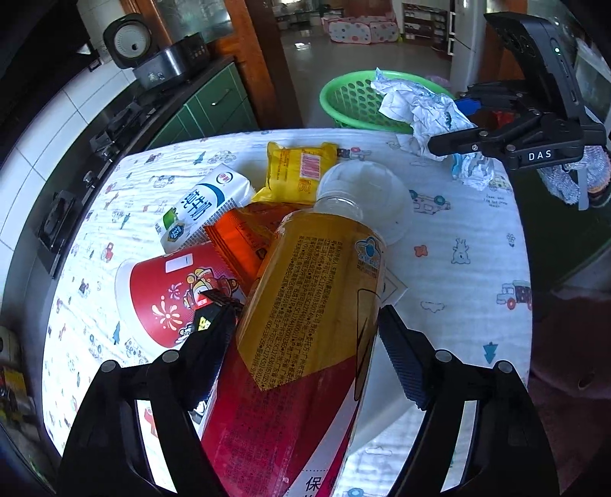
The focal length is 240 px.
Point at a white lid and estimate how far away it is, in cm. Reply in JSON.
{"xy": [366, 195], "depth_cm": 19.5}
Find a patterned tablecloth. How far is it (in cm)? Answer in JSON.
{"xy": [458, 267], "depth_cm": 17.9}
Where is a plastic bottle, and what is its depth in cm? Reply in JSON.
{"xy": [313, 306], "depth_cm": 8.3}
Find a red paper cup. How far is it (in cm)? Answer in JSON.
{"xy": [167, 294], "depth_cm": 13.9}
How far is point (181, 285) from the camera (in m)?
0.143
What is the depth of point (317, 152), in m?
0.237
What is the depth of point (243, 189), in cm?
21.1
